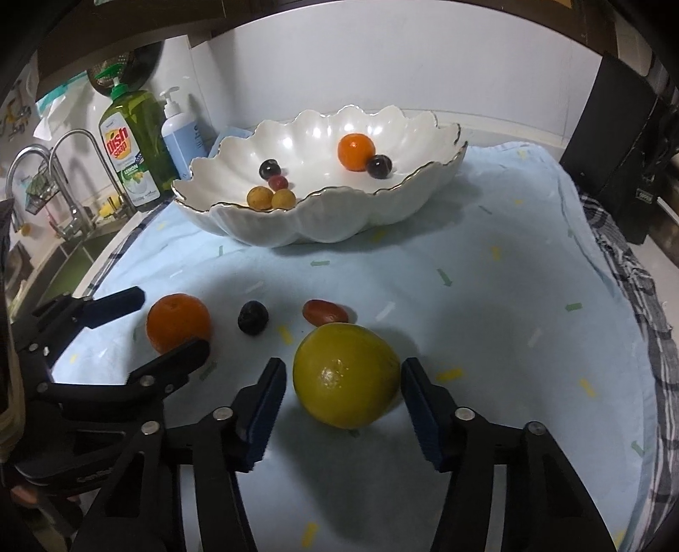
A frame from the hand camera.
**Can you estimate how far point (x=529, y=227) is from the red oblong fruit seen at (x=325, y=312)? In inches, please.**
About 8.0 inches.

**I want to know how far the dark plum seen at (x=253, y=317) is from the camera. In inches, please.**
About 6.1 inches.

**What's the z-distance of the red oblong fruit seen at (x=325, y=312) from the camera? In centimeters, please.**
About 15.2 centimeters.

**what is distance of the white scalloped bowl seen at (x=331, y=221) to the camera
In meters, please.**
About 0.148 meters.

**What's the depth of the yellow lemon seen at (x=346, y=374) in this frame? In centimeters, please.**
About 9.4 centimeters.

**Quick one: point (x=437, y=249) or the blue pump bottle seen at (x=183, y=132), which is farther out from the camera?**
The blue pump bottle seen at (x=183, y=132).

